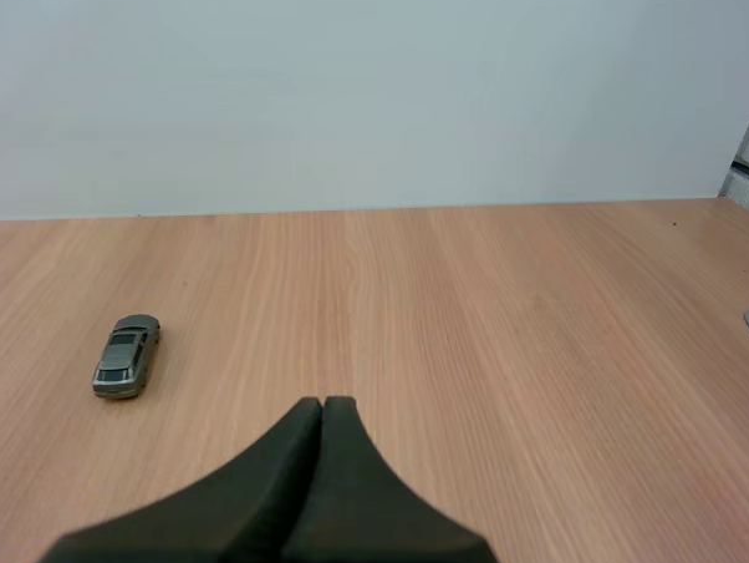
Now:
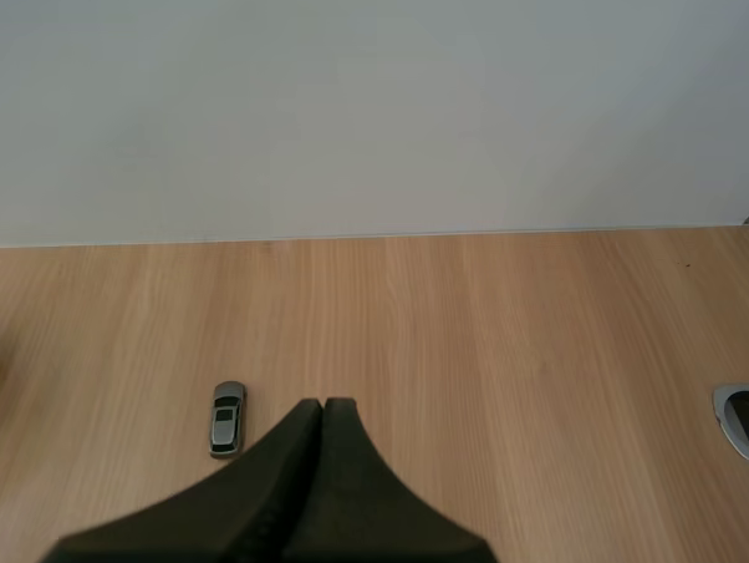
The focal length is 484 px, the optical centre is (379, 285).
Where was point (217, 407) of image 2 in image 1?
[114, 334]
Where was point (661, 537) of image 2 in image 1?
[742, 463]
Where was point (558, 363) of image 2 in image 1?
[554, 299]
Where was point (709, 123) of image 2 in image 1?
[663, 61]
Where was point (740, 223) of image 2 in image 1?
[715, 195]
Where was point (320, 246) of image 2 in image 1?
[271, 218]
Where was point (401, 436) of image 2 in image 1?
[365, 371]
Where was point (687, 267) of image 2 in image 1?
[674, 225]
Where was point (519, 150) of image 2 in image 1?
[480, 89]
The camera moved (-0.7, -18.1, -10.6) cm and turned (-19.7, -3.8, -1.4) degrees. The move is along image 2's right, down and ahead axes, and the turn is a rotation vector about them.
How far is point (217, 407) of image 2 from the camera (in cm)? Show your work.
Same point in image 1: (114, 334)
Lens distortion: small
Without the rotation = (114, 334) rotated by (19.7, 3.8, 1.4) degrees = (149, 160)
Disparity in y = 160 - 407 = -247 px
Pixels from centre = 160 - 285 = -125 px
Depth = (focal length * move down - pixels from centre * move ahead) / disparity = (484 * (-18.1) - (-125) * (-10.6)) / (-247) = (-8760.4 - 1325) / (-247) = -10085.4 / (-247) = 40.8 cm
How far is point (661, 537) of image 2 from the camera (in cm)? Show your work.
Same point in image 1: (742, 463)
Lens distortion: small
Without the rotation = (742, 463) rotated by (19.7, 3.8, 1.4) degrees = (765, 302)
Disparity in y = 302 - 537 = -235 px
Pixels from centre = 302 - 285 = 17 px
Depth = (focal length * move down - pixels from centre * move ahead) / disparity = (484 * (-18.1) - 17 * (-10.6)) / (-235) = (-8760.4 - (-180.2)) / (-235) = -8580.2 / (-235) = 36.5 cm
